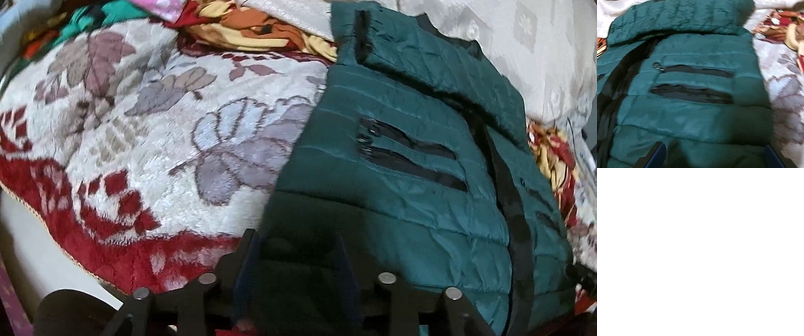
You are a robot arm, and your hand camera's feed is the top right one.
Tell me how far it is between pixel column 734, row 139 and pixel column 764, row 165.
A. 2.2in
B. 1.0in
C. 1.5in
C
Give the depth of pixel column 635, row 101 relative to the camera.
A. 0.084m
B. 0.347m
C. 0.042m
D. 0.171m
D
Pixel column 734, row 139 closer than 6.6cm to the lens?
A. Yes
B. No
B
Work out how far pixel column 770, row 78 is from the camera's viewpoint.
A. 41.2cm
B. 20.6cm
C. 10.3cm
B
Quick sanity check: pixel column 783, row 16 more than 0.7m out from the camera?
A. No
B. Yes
A
